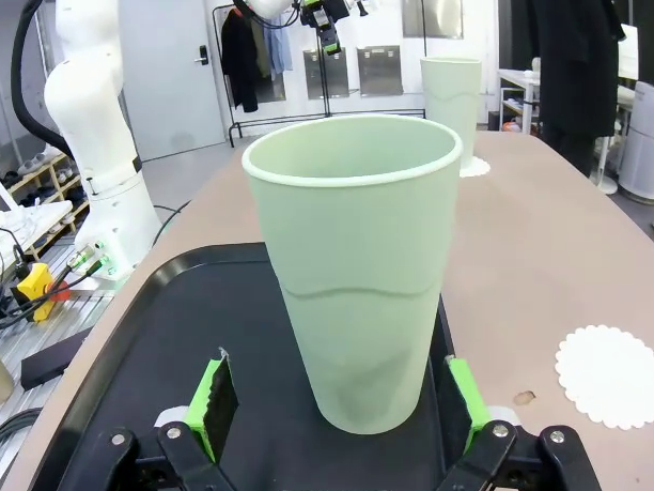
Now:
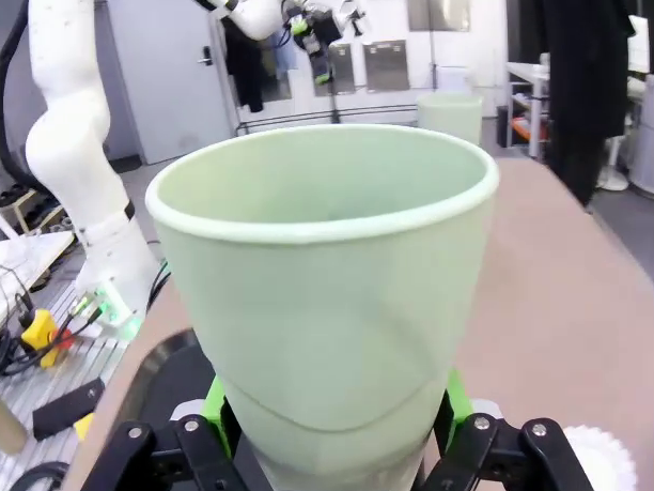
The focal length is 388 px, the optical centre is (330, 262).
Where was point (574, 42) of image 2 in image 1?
[565, 43]
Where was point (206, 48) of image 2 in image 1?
[203, 47]
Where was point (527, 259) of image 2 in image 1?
[524, 199]
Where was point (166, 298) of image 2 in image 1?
[173, 231]
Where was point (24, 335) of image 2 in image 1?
[19, 285]
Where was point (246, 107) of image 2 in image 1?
[240, 107]
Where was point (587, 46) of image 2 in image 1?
[577, 47]
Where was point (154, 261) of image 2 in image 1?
[156, 218]
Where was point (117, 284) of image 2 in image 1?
[119, 235]
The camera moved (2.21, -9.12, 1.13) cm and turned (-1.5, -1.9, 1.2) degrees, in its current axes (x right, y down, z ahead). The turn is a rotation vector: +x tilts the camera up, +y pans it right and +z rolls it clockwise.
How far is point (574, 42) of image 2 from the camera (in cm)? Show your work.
In image 1: (565, 43)
Lens distortion: too large to triangulate
Depth by eye ~ 132.3 cm
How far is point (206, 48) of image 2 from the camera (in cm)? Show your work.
In image 1: (203, 47)
Lens distortion: too large to triangulate
Depth by eye ~ 330.9 cm
